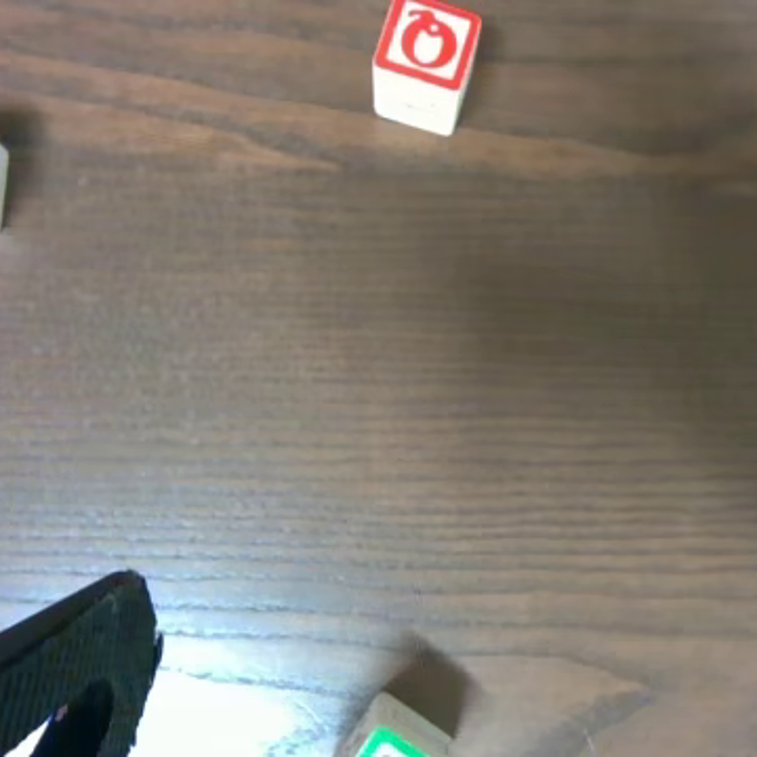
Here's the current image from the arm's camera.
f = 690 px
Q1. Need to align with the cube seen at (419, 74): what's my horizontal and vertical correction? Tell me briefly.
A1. Go 1.9 centimeters left and 6.8 centimeters up.

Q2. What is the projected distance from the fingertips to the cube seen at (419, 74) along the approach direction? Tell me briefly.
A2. About 16.7 centimeters, forward only.

